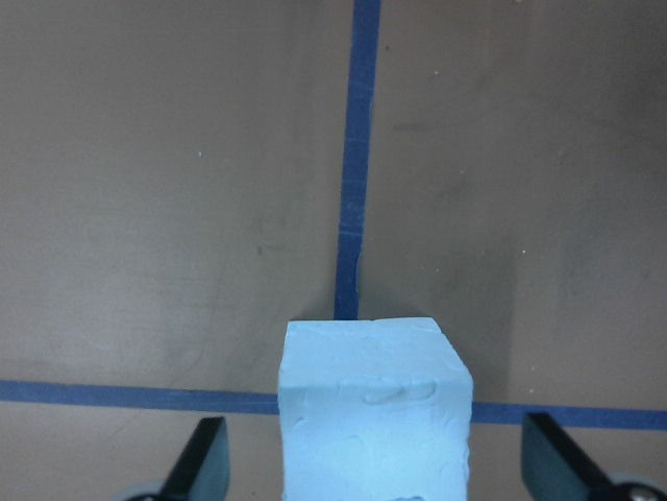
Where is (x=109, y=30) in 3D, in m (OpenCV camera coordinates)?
(-0.083, -0.081, 0.178)

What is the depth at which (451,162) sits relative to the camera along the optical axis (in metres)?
0.189

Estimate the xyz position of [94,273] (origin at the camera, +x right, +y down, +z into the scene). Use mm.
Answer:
(-98, 9, 196)

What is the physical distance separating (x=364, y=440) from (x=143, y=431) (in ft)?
0.374

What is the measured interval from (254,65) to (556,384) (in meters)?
0.181

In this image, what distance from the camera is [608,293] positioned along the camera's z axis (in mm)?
201

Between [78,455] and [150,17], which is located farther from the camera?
[78,455]

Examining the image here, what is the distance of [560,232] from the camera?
0.641 ft

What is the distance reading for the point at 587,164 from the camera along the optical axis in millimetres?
190

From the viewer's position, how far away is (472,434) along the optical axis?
0.702ft

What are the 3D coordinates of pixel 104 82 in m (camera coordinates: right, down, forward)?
(-0.087, -0.063, 0.181)

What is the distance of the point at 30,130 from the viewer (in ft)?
0.606

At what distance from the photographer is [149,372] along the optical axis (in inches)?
8.09

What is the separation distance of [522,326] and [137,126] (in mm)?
174

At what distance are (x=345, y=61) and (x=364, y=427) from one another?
12.9cm

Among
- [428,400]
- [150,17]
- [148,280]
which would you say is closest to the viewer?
[428,400]

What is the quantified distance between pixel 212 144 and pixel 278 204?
34mm

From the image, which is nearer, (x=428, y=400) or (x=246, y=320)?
(x=428, y=400)

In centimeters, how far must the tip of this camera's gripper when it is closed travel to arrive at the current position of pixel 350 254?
6.7

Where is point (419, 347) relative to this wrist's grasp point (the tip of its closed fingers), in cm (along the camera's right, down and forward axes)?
(1.7, -2.4, 0.9)

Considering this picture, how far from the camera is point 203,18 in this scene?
0.581ft

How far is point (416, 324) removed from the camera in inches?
7.53

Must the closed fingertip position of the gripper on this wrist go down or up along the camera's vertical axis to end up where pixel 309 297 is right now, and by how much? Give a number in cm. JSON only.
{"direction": "up", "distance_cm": 3.8}

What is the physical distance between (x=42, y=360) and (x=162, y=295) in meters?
0.060

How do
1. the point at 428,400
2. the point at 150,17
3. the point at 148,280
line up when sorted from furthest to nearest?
the point at 148,280, the point at 150,17, the point at 428,400

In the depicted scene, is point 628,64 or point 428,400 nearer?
point 428,400

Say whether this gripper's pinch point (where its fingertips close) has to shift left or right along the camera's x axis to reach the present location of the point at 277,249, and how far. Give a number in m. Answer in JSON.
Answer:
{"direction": "left", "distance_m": 0.035}
